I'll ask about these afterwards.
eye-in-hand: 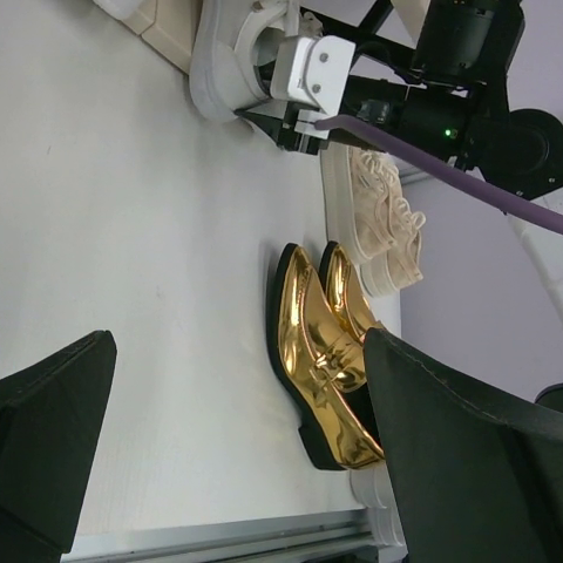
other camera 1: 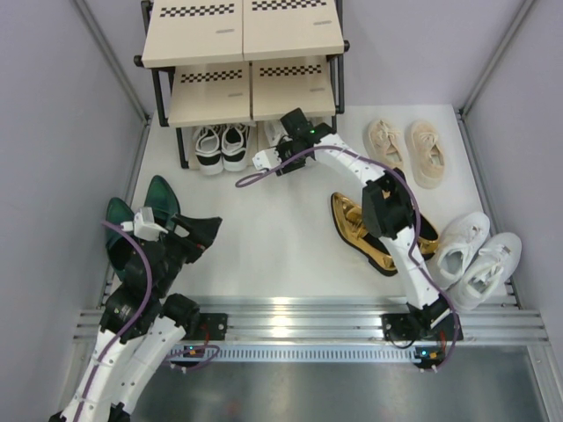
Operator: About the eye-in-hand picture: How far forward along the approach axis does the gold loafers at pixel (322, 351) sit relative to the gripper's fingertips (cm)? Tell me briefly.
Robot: 20.2 cm from the fingertips.
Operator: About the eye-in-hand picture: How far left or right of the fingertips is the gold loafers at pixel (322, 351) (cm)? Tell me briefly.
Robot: Something like 10.0 cm to the right.
